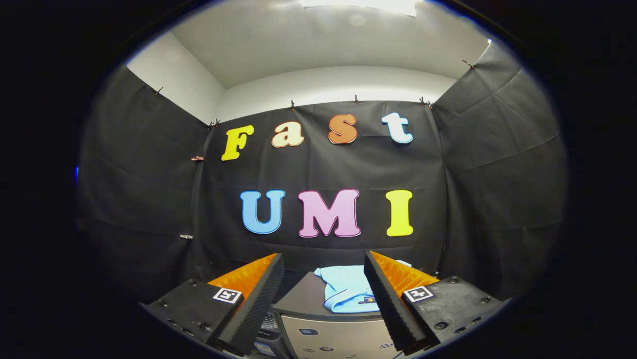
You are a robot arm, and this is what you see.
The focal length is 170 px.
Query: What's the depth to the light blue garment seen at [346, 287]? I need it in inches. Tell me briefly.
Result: About 14 in.
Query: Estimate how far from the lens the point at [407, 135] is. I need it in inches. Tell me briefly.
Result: Looks like 41 in.
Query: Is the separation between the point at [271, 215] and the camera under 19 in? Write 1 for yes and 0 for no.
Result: 0
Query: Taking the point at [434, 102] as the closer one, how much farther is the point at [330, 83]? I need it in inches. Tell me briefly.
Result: Estimated 25 in.
